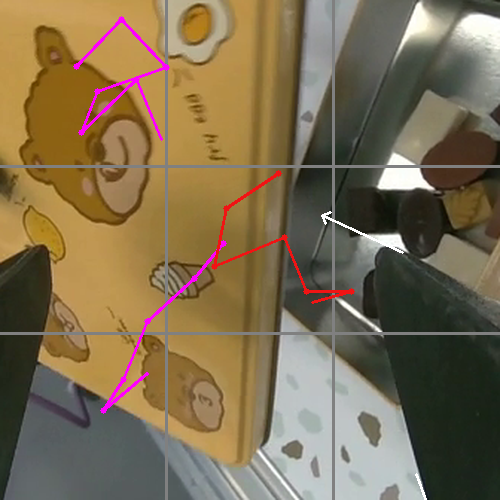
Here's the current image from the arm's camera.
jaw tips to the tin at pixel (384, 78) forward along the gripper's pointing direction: 0.183 metres
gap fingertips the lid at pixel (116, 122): 0.043 metres
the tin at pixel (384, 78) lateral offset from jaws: 0.097 metres right
